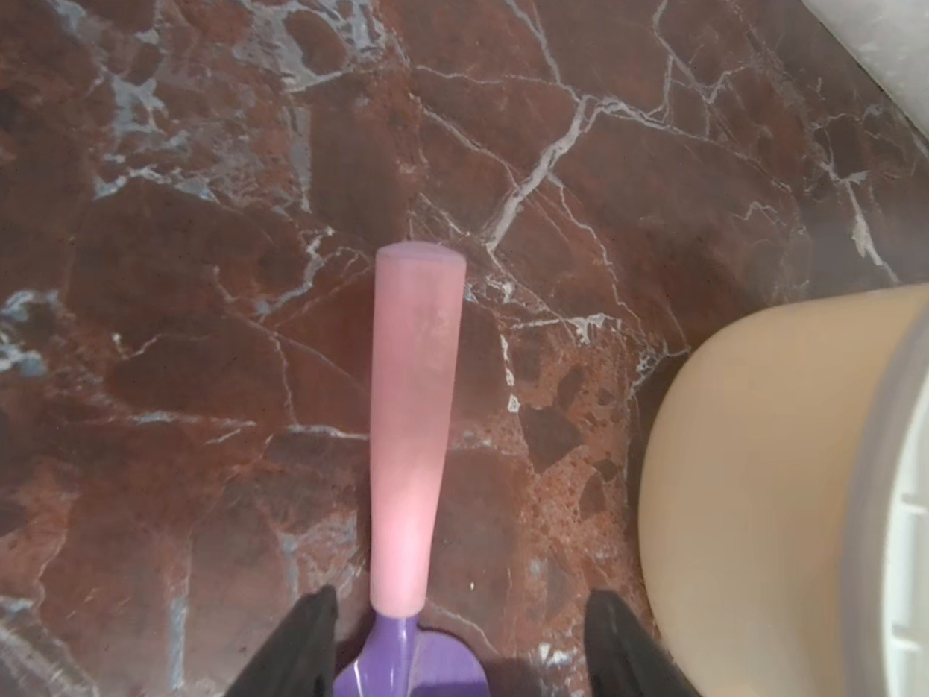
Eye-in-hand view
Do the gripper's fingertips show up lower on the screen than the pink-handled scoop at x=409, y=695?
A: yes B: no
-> B
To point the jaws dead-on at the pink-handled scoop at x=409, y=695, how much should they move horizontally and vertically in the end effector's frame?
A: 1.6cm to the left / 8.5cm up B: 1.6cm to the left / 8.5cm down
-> B
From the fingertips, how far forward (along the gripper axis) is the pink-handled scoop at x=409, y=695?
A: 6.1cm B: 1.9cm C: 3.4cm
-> C
